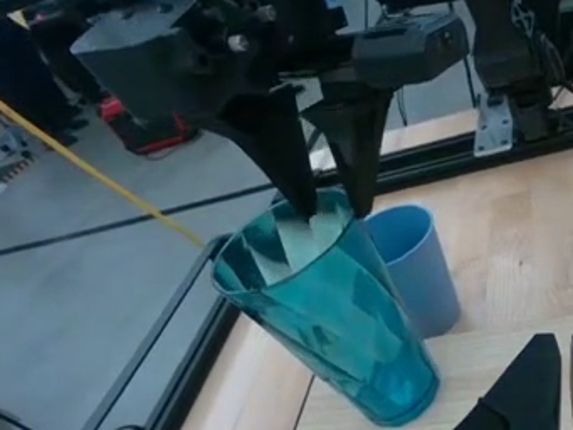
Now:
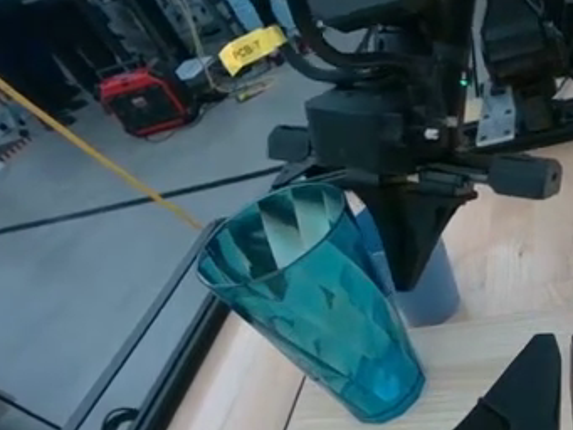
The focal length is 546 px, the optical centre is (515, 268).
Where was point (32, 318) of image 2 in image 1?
[36, 338]
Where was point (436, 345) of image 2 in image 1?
[440, 355]
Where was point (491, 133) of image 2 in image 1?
[489, 143]
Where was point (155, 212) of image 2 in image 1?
[156, 229]
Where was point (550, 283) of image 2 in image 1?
[551, 291]
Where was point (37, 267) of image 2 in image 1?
[40, 287]
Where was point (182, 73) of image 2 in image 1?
hidden
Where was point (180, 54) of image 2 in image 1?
hidden
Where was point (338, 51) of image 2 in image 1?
moved
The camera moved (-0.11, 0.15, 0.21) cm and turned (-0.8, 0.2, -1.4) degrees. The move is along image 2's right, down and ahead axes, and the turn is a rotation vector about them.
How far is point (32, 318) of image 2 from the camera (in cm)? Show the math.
Match in image 1: (36, 338)
Lens distortion: too large to triangulate
Estimated depth ≈ 245.2 cm
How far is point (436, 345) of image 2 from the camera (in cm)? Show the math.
Match in image 1: (440, 355)
Lens distortion: small
Corrected for the turn = (440, 355) rotated by (0.8, -0.2, 1.4) degrees = (436, 345)
Parallax in x = 436 - 436 = 0 px, too small to triangulate
Estimated depth ≈ 42.5 cm
